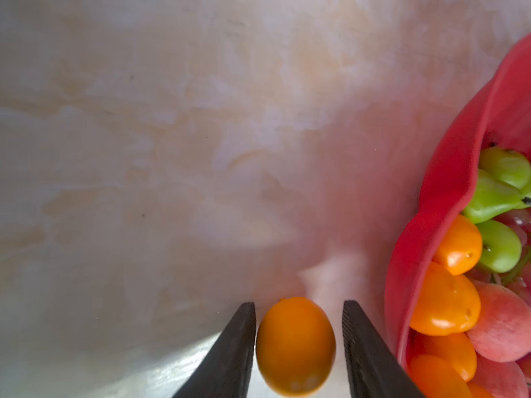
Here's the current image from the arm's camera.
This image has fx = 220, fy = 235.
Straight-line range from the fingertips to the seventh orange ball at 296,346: 0.5 inches.
